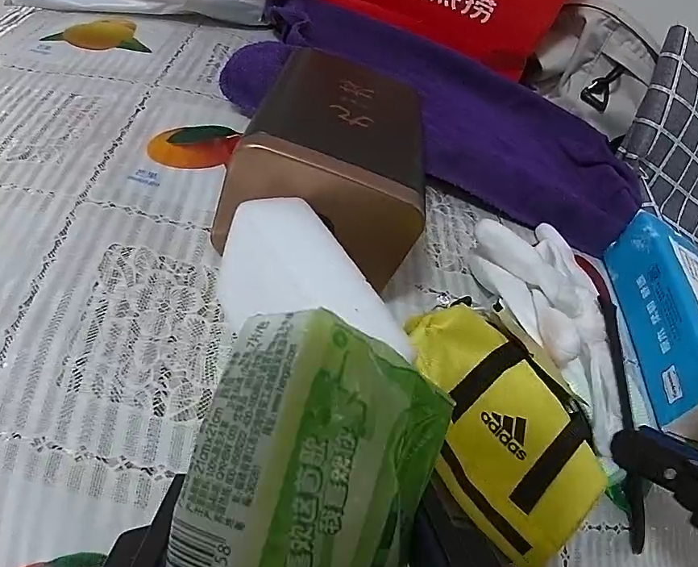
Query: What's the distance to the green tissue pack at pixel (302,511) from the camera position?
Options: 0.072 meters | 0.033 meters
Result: 0.072 meters
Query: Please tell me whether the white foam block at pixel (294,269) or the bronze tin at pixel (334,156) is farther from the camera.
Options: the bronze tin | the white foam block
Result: the bronze tin
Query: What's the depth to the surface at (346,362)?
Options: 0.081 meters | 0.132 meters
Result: 0.081 meters
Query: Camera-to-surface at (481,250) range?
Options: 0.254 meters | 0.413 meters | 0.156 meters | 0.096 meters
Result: 0.254 meters
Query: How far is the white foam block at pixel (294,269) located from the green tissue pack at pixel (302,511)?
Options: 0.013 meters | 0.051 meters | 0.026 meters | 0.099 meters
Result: 0.099 meters
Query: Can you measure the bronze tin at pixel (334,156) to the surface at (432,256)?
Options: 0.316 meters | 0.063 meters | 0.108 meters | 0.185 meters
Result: 0.108 meters
